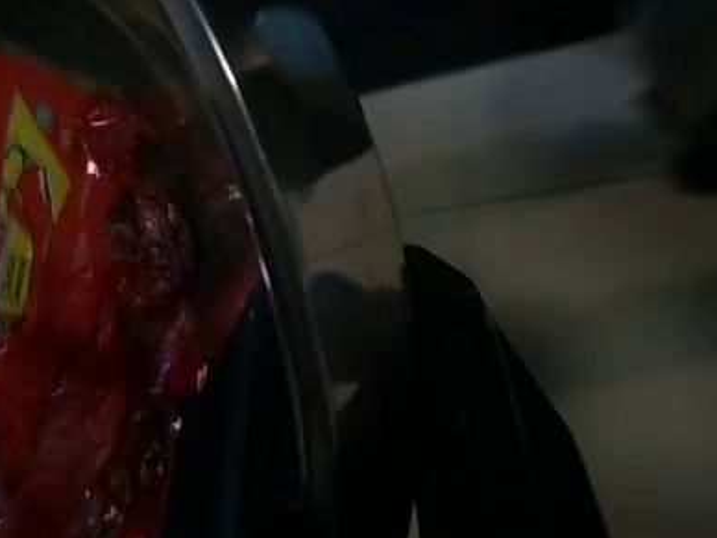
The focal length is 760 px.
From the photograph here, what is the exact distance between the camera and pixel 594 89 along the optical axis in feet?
3.026

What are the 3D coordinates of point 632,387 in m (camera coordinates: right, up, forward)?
(0.316, -0.135, 0.910)

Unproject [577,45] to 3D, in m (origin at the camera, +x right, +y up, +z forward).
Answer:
(0.270, 0.278, 0.931)

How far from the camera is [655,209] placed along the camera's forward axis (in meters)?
0.904

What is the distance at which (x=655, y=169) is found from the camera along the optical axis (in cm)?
90.4

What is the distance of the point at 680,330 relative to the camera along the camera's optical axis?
900 mm

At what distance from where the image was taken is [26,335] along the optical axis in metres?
0.177

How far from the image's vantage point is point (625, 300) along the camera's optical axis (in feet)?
2.989

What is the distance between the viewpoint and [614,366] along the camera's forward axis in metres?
0.914

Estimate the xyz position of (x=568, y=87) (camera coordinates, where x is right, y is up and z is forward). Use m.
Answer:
(0.258, 0.224, 0.932)

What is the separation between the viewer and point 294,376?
0.074 meters

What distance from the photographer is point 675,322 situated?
901 mm
